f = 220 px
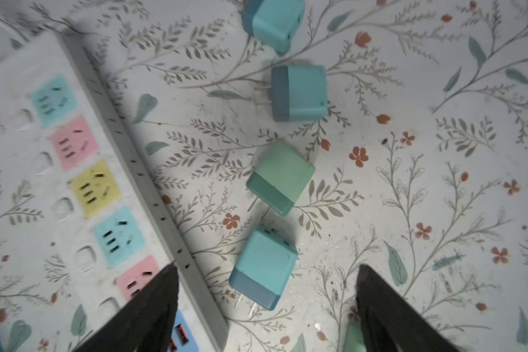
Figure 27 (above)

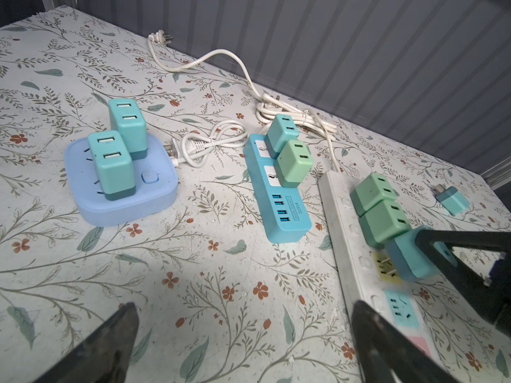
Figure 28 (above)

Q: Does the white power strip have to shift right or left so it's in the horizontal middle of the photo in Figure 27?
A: Right
